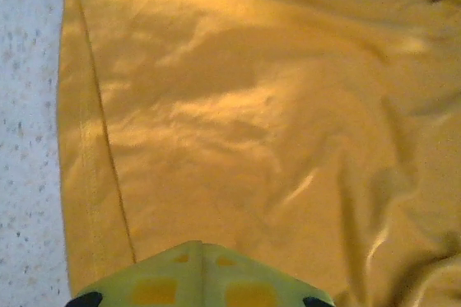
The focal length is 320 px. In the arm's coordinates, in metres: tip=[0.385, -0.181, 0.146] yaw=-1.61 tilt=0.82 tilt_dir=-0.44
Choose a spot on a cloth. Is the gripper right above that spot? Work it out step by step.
Cloth: at (262, 111)
Where the gripper would land: (128, 244)
Error right in the image ≈ 0.100 m
Error up in the image ≈ 0.104 m
Image right, in the arm's axes = (cos(yaw), sin(yaw)) = (cos(-1.61), sin(-1.61)) = (-0.039, -0.999)
Image up, in the arm's axes = (-sin(yaw), cos(yaw)) = (0.999, -0.039)
Move = error right × image right + error up × image up = 0.100 × (-0.039, -0.999) + 0.104 × (0.999, -0.039) = (0.100, -0.104) m
Goal = tip + move = (0.385, -0.181) + (0.100, -0.104) = (0.485, -0.285) m
Distance to move = √(0.100² + (-0.104)²) = 0.144 m
Lined up (within 0.02 m)? 0.144 ≥ 0.02, so no
